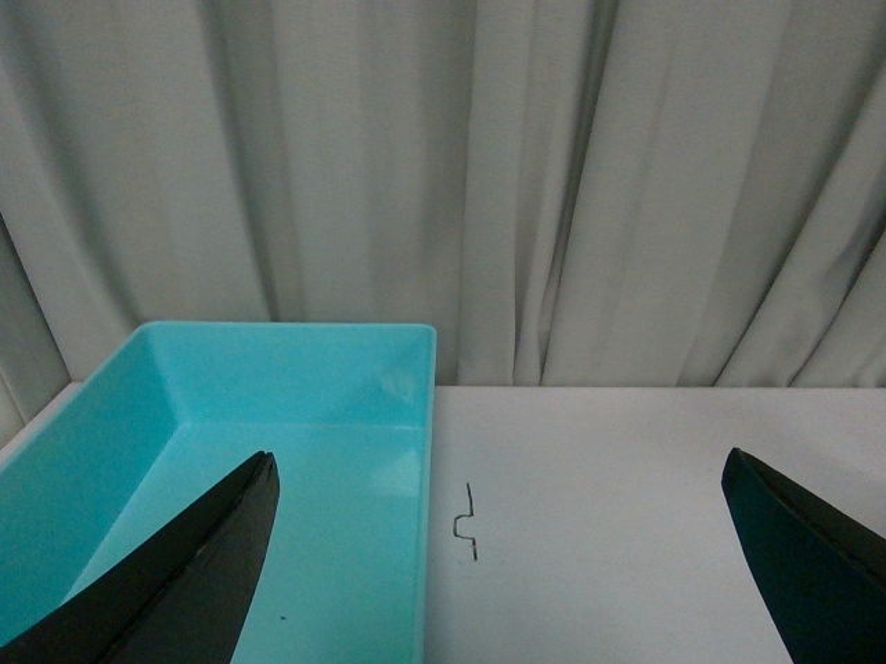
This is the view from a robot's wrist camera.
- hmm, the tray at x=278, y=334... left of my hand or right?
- Left for the tray at x=278, y=334.
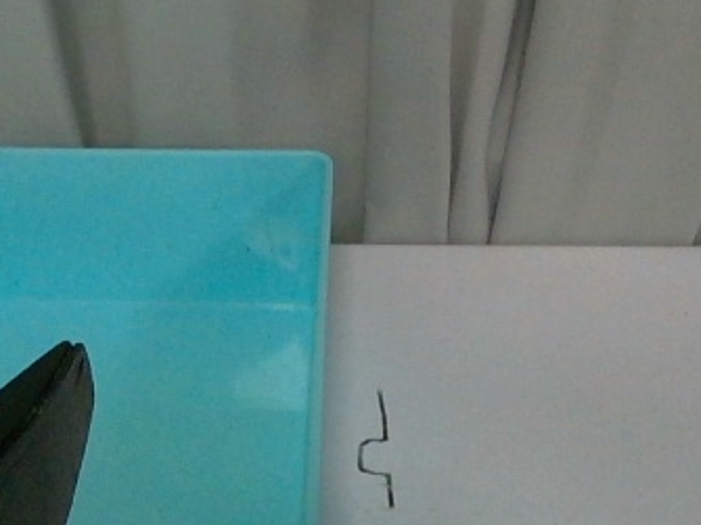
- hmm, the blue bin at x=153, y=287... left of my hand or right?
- Left for the blue bin at x=153, y=287.
